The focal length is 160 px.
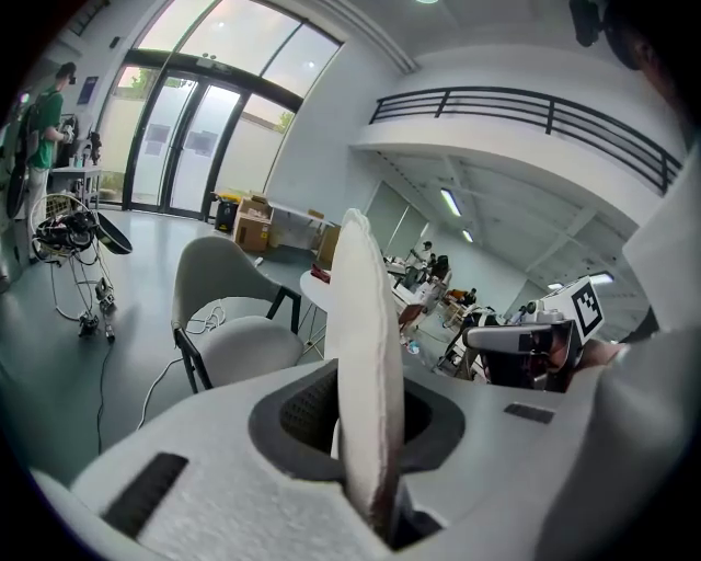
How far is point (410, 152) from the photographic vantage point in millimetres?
2573

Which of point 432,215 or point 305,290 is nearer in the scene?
point 305,290

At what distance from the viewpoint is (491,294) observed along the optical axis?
4.231 metres

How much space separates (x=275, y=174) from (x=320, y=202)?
102.9 cm

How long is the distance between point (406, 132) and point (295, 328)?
9.510 ft

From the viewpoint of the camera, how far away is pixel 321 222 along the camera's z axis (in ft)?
10.477

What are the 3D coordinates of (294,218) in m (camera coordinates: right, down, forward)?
(-1.030, -1.137, 2.845)

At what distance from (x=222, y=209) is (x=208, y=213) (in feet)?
1.423

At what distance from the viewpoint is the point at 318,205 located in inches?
125.95

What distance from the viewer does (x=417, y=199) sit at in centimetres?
455.7

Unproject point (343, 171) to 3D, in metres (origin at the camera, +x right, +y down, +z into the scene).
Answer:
(-0.140, -2.259, 3.058)

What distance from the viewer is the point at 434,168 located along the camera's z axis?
2609 mm

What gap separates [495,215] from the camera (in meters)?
2.701

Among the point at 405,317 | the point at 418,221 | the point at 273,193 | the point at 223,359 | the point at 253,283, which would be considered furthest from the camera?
the point at 418,221

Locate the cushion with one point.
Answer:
(363,330)

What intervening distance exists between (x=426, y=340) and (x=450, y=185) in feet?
9.377

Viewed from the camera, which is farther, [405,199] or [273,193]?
[405,199]

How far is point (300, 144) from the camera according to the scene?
2373mm

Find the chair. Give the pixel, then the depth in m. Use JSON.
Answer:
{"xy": [236, 330], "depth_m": 0.600}
